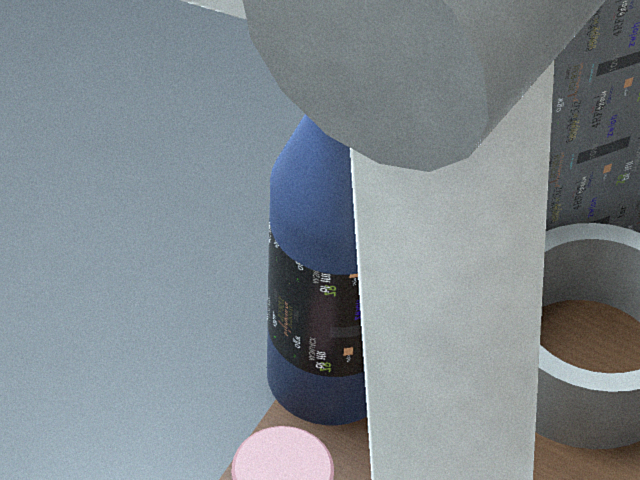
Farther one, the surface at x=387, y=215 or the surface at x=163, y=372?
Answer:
The surface at x=163, y=372.
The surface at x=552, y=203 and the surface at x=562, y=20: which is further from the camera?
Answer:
The surface at x=552, y=203.
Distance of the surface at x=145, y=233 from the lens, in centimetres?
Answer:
Around 89.3 cm.
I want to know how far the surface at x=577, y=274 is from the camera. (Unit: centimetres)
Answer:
Around 85.8 cm.
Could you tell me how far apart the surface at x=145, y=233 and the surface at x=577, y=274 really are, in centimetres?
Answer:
Around 21.4 cm.
